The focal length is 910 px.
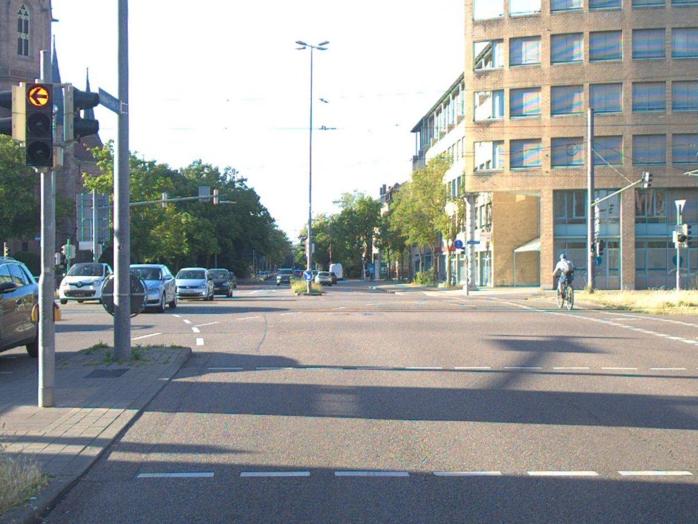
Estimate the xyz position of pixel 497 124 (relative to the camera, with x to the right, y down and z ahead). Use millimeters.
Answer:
(10733, -9504, 65893)

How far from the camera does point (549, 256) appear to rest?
212 ft

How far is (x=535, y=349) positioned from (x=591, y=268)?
46521 millimetres

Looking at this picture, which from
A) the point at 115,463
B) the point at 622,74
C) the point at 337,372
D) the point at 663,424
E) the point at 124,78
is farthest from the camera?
the point at 622,74

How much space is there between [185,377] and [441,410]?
152 inches

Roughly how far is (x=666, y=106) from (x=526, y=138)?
9.70 meters

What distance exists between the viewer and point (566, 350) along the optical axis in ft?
49.5

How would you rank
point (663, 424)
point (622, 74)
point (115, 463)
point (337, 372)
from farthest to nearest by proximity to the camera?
point (622, 74) > point (337, 372) > point (663, 424) > point (115, 463)

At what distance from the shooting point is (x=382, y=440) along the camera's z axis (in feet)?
25.3

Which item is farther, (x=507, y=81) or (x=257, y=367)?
(x=507, y=81)

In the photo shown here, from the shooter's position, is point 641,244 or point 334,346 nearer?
point 334,346

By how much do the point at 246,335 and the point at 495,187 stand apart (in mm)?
49955

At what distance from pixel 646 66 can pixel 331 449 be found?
6152 cm

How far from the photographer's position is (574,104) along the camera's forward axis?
6454 centimetres

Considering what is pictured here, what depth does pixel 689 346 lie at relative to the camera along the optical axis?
15821 millimetres

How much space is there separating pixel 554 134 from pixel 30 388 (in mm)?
57814

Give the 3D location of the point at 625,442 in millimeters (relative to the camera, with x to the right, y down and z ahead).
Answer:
(2335, 1450, 7684)

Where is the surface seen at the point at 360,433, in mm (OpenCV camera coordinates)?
(100, 1436, 7952)

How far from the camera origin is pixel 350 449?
729 centimetres

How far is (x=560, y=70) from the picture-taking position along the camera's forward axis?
6455 centimetres

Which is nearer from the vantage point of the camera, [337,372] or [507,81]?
[337,372]

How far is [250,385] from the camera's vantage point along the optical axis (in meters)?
10.9

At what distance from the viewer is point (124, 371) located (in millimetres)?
12281
